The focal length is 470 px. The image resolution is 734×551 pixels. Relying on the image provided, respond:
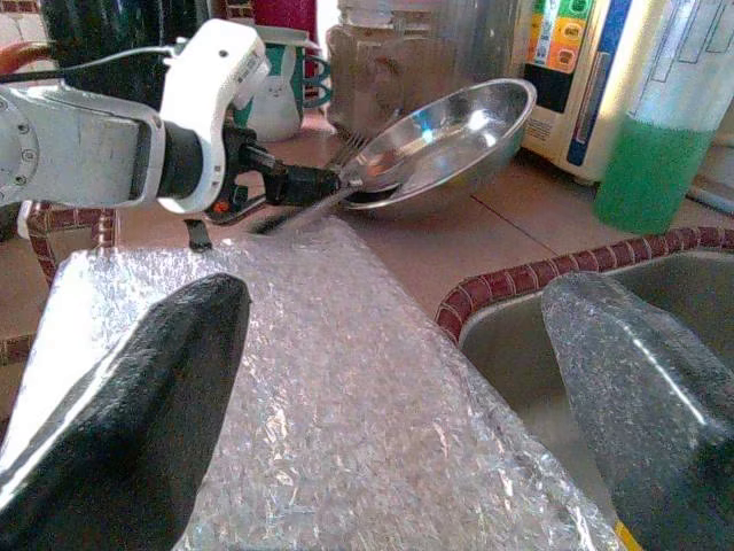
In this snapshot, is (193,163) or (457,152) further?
(457,152)

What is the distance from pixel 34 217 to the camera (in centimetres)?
34.0

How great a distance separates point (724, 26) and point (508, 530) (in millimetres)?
320

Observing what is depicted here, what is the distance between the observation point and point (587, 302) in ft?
0.272

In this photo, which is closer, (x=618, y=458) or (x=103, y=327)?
(x=618, y=458)

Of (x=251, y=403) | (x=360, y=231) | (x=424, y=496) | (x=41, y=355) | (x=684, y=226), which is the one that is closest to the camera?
(x=424, y=496)

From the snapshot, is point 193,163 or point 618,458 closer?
point 618,458

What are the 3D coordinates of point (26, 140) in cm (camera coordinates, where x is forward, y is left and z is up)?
(21.0, 15.6, 5.9)

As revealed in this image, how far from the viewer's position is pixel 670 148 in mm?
323

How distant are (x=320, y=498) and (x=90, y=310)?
163mm

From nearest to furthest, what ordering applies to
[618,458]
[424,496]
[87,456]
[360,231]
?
[87,456] → [618,458] → [424,496] → [360,231]

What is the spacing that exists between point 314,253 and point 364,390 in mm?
116

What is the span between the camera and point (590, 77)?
370 millimetres

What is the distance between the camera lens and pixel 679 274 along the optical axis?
0.365m

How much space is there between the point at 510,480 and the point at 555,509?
0.016 m

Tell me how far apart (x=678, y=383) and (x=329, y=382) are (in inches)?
5.83

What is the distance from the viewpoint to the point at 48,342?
0.218 meters

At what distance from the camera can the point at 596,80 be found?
36.5 centimetres

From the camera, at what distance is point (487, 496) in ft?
0.498

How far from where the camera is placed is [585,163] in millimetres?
390

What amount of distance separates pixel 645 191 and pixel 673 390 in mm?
336

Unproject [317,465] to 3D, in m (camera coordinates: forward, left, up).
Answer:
(0.161, 0.018, -0.069)

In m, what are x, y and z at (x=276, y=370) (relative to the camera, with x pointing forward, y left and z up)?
(0.200, 0.039, -0.044)
